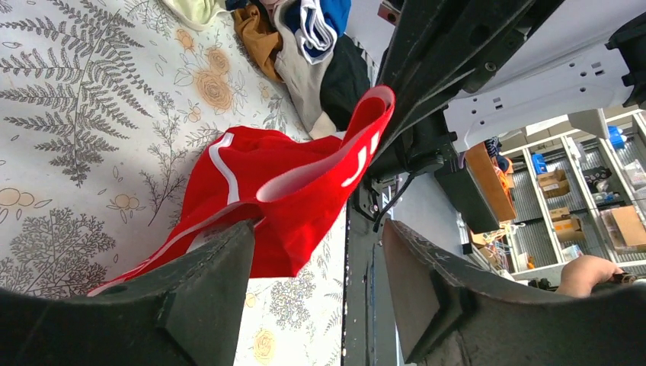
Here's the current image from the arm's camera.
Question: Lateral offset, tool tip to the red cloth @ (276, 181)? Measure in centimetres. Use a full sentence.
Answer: The arm's lateral step to align the jaws with the red cloth is 1.6 centimeters to the left.

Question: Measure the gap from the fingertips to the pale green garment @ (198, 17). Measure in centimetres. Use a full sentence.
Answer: The Euclidean distance from the gripper fingertips to the pale green garment is 30.4 centimeters.

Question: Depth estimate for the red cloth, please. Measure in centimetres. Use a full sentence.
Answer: The red cloth has a depth from the camera of 12.4 centimeters.

